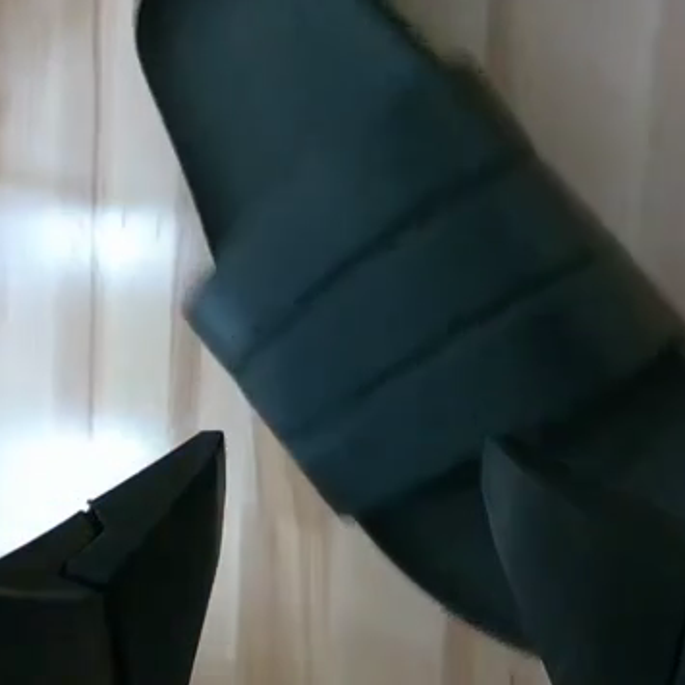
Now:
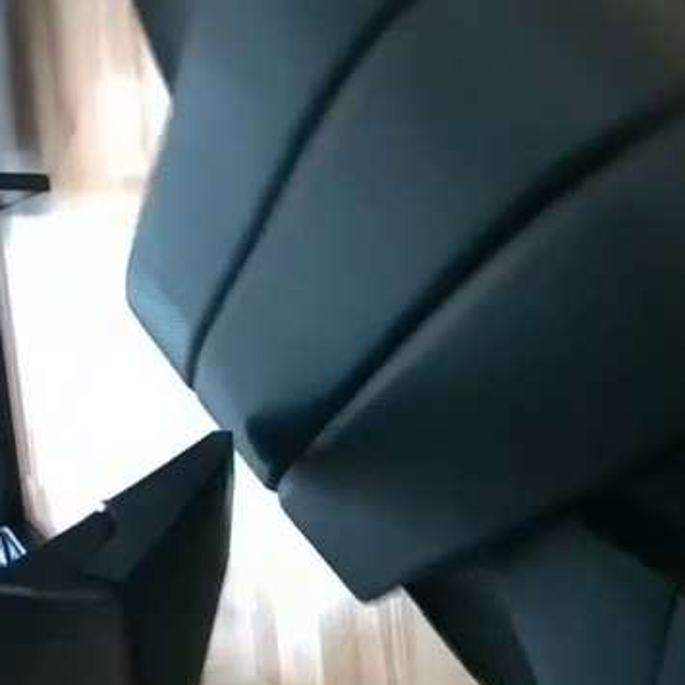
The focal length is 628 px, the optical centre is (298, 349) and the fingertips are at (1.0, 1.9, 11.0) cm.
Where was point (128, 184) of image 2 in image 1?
[65, 186]
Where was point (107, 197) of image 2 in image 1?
[32, 193]
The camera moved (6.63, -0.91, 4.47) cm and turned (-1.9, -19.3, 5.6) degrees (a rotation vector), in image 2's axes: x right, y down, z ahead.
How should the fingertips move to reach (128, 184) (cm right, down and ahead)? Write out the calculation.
Same point in image 1: (65, 186)
Lens distortion: small
Corrected for the turn = (65, 186) rotated by (1.9, 19.3, -5.6) degrees = (271, 187)
Disparity in x = 271 - 128 = 143 px
Pixels from centre = 271 - 298 = -27 px
Depth = (focal length × move right - pixels from centre × move ahead) / disparity = (628 × 6.63 - (-27) × 4.47) / 143 = (4163.64 - (-120.69)) / 143 = 4284.33 / 143 = 30.0 cm
Right of the camera = (x - centre x) × depth / focal length = (128 - 298) × 30.0 / 628 = -8.1 cm
Down from the camera = (y - centre y) × depth / focal length = (184 - 349) × 30.0 / 628 = -7.9 cm
From the fingertips = (right, down, depth) - fingertips = (-8.1, -7.9, 30.0) - (1.0, 1.9, 11.0) = (-9.1, -9.8, 19.0) cm
Between the fingers? no
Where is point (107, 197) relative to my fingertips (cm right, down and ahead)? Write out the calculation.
Same point in image 1: (32, 193)
Lens distortion: small
Corrected for the turn = (32, 193) rotated by (1.9, 19.3, -5.6) degrees = (243, 199)
Disparity in x = 243 - 107 = 136 px
Pixels from centre = 243 - 298 = -55 px
Depth = (focal length × move right - pixels from centre × move ahead) / disparity = (628 × 6.63 - (-55) × 4.47) / 136 = (4163.64 - (-245.85)) / 136 = 4409.49 / 136 = 32.4 cm
Right of the camera ≈ -10.0 cm
Down from the camera ≈ -7.9 cm
From the fingertips = (right, down, depth) - fingertips = (-10.0, -7.9, 32.4) - (1.0, 1.9, 11.0) = (-11.0, -9.8, 21.4) cm
Between the fingers? no
